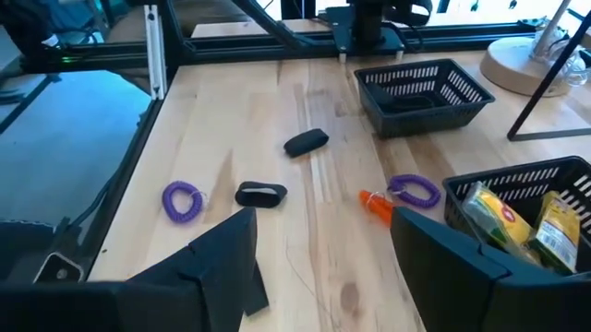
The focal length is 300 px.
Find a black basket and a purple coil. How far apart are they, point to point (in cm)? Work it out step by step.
Black basket: at (434, 82), depth ≈ 46.5 cm
Purple coil: at (181, 218), depth ≈ 32.4 cm
Gap across the image ≈ 38.5 cm
Depth gap = 46.5 - 32.4 = 14.1 cm
Straight-line distance = sqrt(gap across the image^2 + depth gap^2) = sqrt(38.5^2 + 14.1^2) = 41.0 cm
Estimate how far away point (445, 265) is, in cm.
7.4
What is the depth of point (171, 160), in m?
0.39
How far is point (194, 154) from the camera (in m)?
0.40
